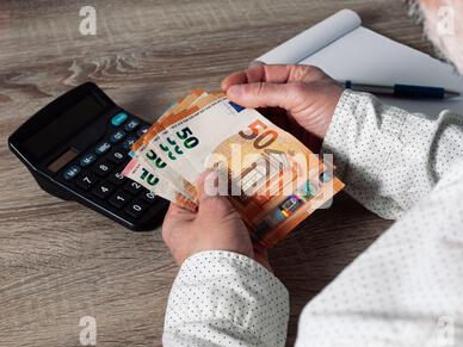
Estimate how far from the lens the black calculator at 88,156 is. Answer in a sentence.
From where the picture was taken, the black calculator at 88,156 is about 86.2 centimetres away.
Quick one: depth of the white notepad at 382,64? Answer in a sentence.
In this image, the depth of the white notepad at 382,64 is roughly 99.3 centimetres.
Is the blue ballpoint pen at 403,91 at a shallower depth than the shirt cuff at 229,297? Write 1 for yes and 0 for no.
0
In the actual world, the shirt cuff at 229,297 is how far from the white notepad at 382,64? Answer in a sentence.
The real-world distance between the shirt cuff at 229,297 and the white notepad at 382,64 is approximately 32.8 centimetres.
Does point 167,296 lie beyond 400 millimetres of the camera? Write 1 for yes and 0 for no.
1
